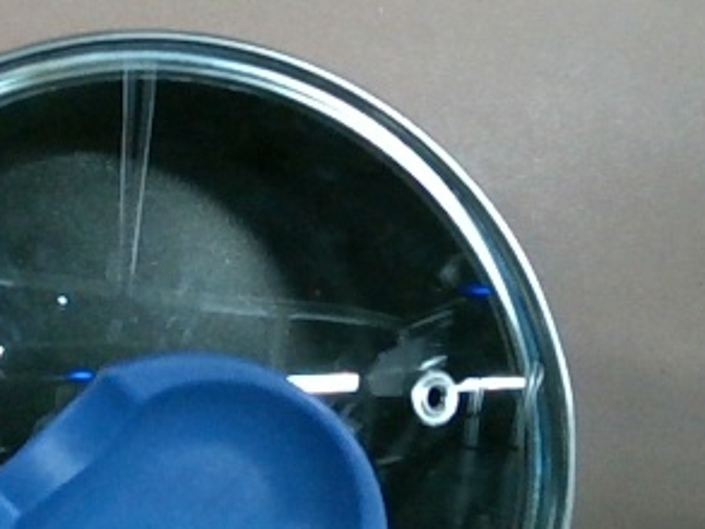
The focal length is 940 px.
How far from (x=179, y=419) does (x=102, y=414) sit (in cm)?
1.1

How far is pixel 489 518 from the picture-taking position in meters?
0.207

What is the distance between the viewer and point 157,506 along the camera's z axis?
131mm

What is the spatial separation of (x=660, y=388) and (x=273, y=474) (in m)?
0.206

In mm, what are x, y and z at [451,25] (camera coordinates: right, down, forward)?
(29, -73, 289)

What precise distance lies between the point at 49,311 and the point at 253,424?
0.355 feet

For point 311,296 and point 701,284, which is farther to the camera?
point 701,284

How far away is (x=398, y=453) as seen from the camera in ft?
0.713

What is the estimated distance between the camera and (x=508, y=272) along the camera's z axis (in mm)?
202

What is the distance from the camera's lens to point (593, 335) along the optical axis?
304 millimetres

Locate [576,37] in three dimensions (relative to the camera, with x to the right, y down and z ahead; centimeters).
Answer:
(6.8, -7.1, 30.2)

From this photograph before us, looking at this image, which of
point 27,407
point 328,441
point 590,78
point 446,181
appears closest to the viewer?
point 328,441

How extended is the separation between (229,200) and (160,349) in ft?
0.137

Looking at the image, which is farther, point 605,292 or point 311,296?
point 605,292

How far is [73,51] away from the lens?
7.02 inches

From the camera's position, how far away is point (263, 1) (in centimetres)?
27.0

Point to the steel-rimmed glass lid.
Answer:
(155, 236)

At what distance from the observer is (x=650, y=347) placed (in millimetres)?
311
